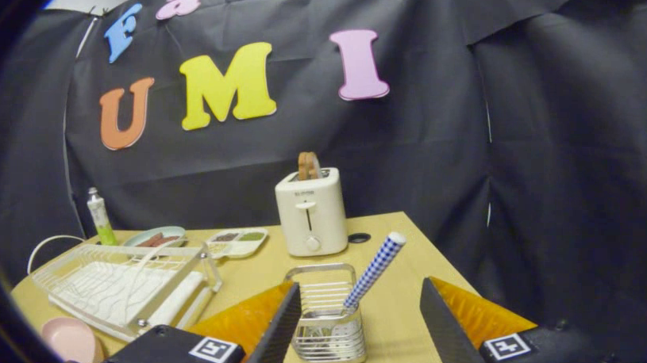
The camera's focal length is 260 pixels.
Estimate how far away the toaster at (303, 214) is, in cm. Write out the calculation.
True size: about 12.6 cm
Edge pixels: (279, 218), (344, 208)
Size in the image = sqrt((344 - 279)^2 + (218 - 208)^2) = 66 px
Distance = focal length * true size / size in the image = 260 * 12.6 / 66 = 49.6 cm
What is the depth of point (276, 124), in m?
0.755
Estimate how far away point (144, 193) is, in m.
0.685
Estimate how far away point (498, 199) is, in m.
0.810
